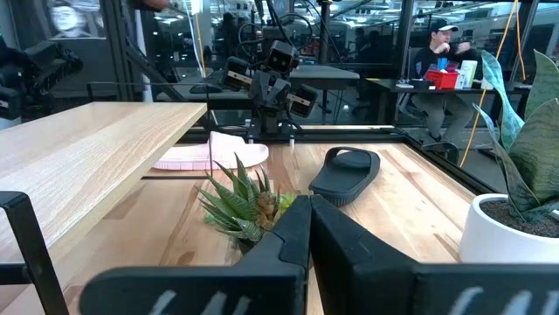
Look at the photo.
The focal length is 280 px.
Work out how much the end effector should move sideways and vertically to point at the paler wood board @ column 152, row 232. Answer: Left by 19.6 cm / down by 18.0 cm.
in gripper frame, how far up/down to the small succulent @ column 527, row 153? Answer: Down by 3.2 cm.
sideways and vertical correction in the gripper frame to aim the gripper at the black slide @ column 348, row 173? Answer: Right by 10.6 cm / down by 15.8 cm.
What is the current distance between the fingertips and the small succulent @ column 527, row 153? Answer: 26.3 cm.
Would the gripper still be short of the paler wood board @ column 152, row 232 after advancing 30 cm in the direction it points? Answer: No.
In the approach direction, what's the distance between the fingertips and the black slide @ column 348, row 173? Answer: 39.0 cm.
